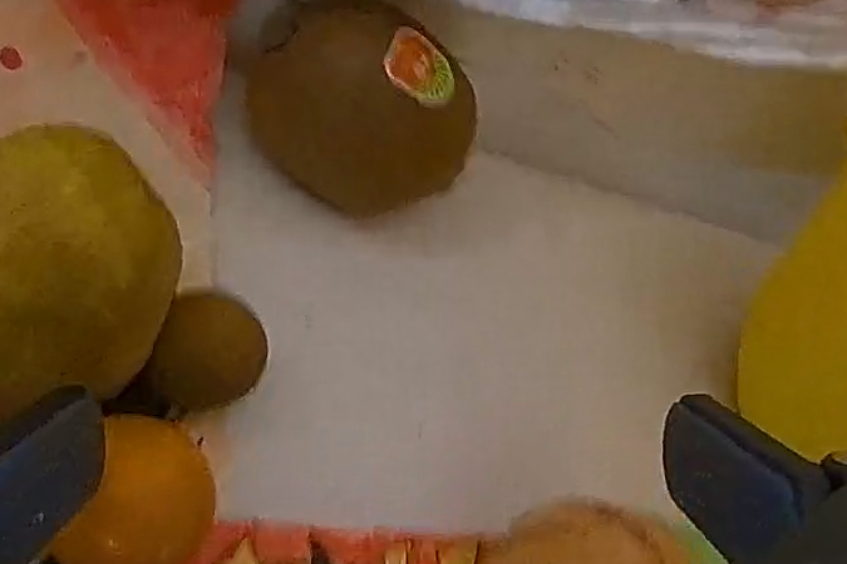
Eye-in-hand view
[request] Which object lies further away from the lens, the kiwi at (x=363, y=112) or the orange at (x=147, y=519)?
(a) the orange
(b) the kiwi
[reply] (b)
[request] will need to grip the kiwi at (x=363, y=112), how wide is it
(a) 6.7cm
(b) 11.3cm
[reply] (a)
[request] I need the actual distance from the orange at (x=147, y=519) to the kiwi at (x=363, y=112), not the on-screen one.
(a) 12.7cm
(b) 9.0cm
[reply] (a)
